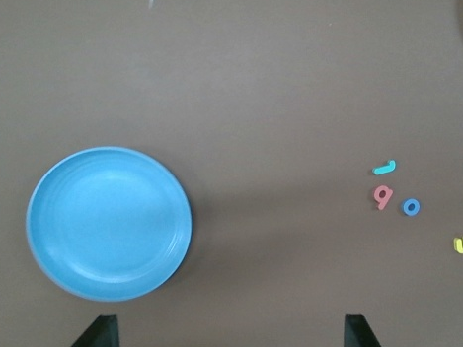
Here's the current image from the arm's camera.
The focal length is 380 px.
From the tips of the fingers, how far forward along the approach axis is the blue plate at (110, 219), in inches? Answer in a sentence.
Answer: The gripper's remaining advance to be level with the blue plate at (110, 219) is 12.8 inches.
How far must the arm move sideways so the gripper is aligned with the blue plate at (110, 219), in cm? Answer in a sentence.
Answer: In the left-right direction, the blue plate at (110, 219) is displaced from the claw by 17.9 centimetres to the left.
